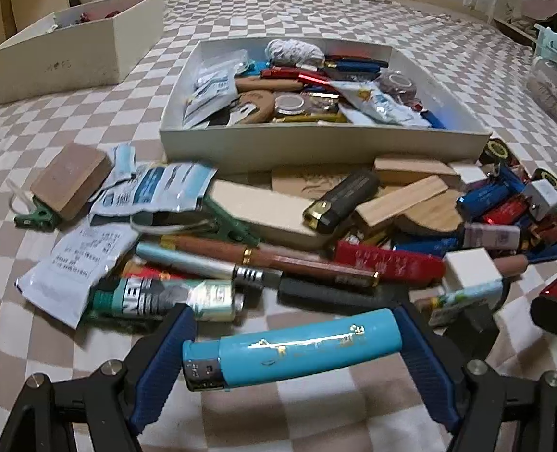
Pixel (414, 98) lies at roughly 12 inches from the camera.
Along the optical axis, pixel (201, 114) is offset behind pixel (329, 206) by 3 inches.
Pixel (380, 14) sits 30 inches from the camera.
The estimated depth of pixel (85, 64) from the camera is 14 inches.
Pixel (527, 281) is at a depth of 7 inches.
